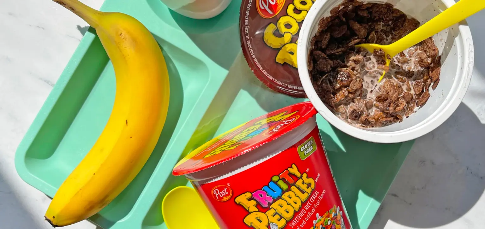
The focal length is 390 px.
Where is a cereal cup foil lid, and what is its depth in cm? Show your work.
Location: (245, 138)
Endpoints: (172, 172), (314, 107)
Apparent size = sqrt((314 - 172)**2 + (172 - 107)**2) = 156 px
Physical size ~ 10.2 cm
Distance from the camera = focal length * physical size / apparent size = 390 * 10.2 / 156 = 25.5 cm
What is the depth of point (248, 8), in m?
0.307
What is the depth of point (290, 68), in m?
0.320
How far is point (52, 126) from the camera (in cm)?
32.7
